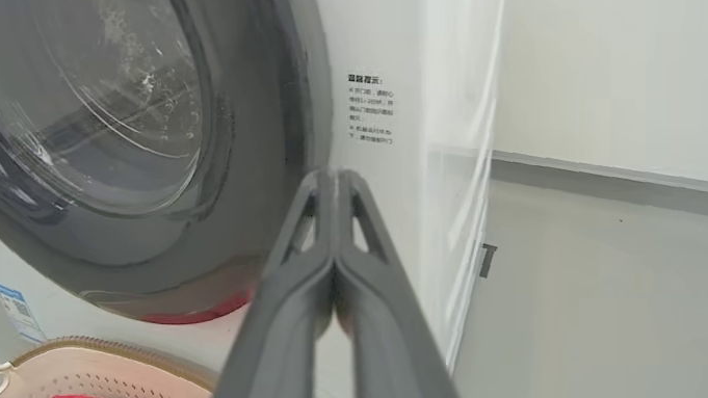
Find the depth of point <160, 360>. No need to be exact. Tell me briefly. Depth: 50 cm.
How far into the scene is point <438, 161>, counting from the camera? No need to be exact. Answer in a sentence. The camera is 35 cm from point <438, 161>.
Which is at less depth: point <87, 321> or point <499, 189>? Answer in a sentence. Point <87, 321> is closer.
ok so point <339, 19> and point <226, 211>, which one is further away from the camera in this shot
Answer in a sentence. I think point <226, 211>.
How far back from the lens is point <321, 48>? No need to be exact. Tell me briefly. Depth: 30 cm.
